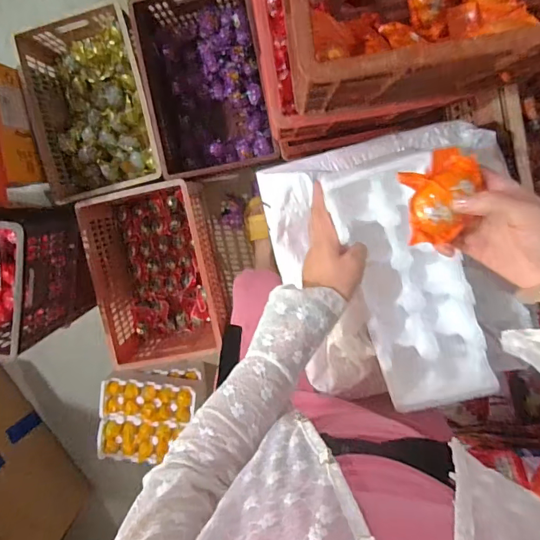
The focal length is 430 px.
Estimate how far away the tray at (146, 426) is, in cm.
131.6
